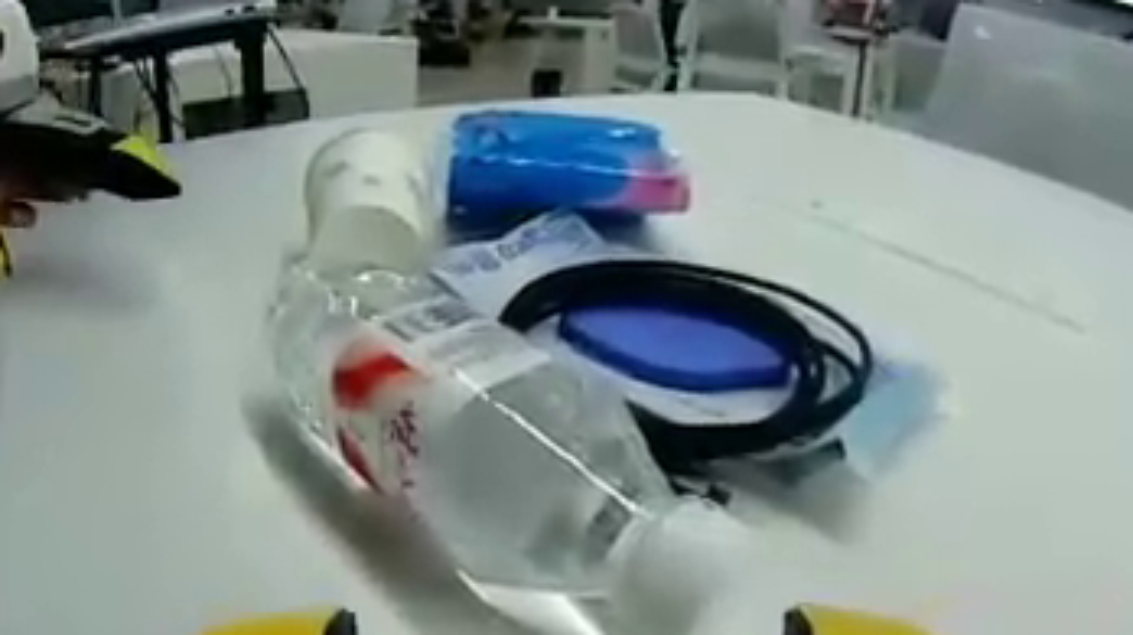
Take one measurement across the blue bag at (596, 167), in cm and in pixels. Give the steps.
Physical span ~ 12.7 cm
Endpoints: (450, 167), (682, 167)
Span in the image = 682 - 450 = 232 px
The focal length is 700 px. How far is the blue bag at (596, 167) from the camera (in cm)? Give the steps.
Distance from the camera = focal length * physical span / span in the image = 700 * 12.7 / 232 = 38.3 cm
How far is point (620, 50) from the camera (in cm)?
371.3
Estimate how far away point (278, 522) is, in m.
0.186
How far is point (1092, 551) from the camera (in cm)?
17.4
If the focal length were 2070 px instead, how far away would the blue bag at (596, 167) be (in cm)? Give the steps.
Distance from the camera = focal length * physical span / span in the image = 2070 * 12.7 / 232 = 113.3 cm
